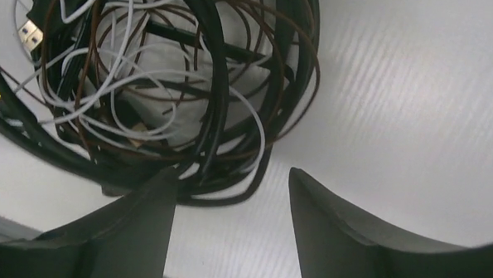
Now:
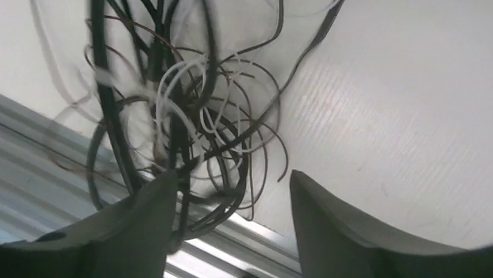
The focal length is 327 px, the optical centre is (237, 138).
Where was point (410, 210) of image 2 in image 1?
out of view
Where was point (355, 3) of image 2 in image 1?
out of view
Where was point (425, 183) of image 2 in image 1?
out of view
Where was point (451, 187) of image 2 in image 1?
out of view
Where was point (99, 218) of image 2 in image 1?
on the gripper
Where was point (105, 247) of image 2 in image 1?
on the gripper
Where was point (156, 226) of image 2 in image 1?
on the gripper
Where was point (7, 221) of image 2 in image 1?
out of view
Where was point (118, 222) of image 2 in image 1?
on the gripper
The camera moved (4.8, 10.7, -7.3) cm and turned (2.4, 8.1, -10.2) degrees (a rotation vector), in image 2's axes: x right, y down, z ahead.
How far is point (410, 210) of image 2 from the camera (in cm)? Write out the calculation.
In image 1: out of view, so can't triangulate
Depth ≈ 30.4 cm
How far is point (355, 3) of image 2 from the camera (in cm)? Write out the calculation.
In image 1: out of view, so can't triangulate
Depth ≈ 27.3 cm
